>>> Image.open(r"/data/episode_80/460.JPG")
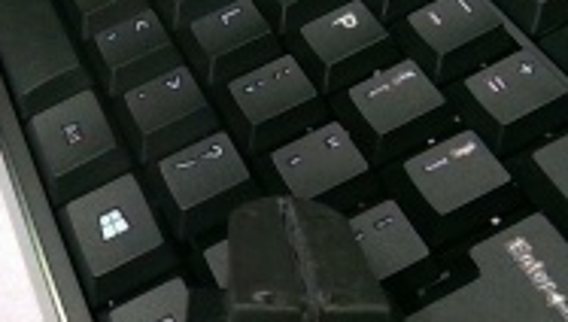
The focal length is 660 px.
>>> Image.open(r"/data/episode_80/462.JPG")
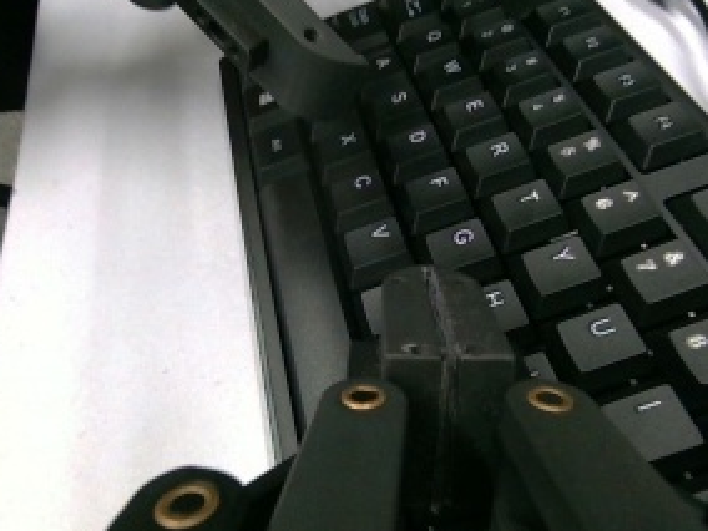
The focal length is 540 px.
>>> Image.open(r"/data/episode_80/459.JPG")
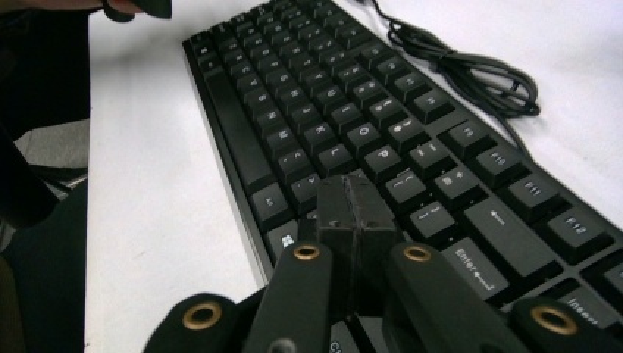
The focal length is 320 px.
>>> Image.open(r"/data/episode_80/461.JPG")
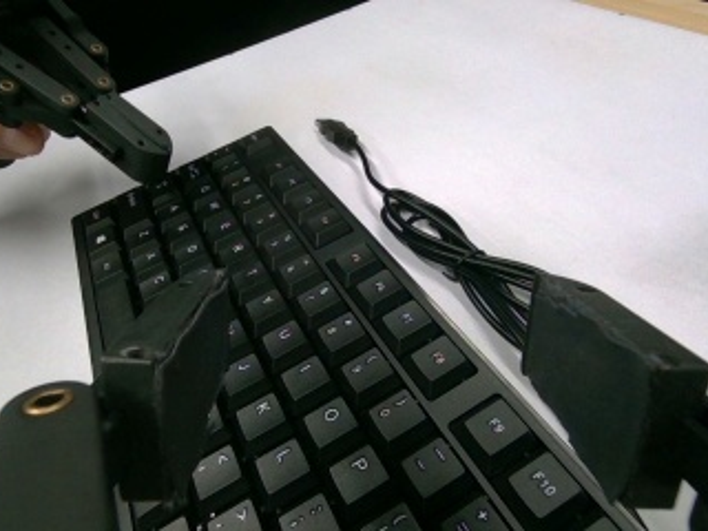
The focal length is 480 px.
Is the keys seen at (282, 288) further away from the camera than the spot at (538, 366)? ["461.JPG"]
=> yes
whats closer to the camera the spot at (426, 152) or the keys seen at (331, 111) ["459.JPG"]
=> the spot at (426, 152)
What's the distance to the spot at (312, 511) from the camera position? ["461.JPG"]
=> approximately 135 millimeters
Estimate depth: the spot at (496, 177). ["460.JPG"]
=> approximately 116 millimeters
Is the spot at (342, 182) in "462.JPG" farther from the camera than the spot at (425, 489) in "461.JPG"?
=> yes
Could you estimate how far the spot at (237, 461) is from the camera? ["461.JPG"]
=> approximately 149 millimeters
